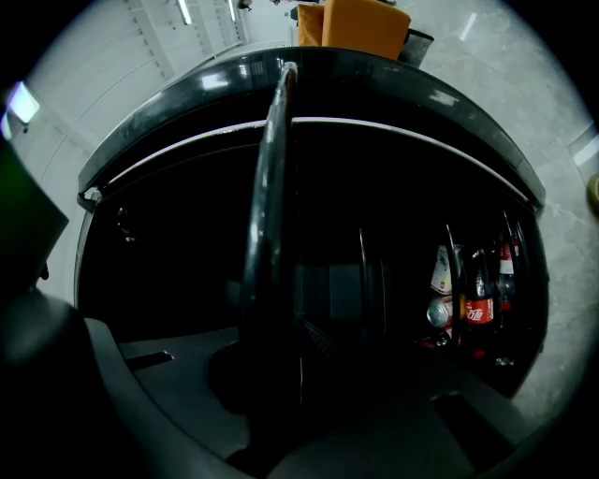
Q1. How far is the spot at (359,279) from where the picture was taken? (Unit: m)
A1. Depth: 0.336 m.

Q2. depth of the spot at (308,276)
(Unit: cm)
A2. It's roughly 35.0 cm from the lens.

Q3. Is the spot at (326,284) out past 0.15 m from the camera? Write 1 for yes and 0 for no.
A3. 1

